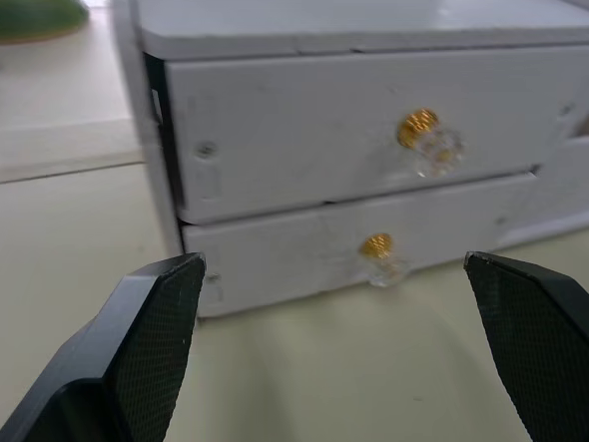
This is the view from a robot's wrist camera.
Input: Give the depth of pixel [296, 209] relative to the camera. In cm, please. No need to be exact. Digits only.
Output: 13
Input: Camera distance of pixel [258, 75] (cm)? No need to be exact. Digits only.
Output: 10
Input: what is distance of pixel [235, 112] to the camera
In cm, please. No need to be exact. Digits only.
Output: 10
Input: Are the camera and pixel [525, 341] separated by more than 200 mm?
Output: No.
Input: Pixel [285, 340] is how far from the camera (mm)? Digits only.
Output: 163
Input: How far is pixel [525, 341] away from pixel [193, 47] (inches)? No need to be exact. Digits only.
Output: 4
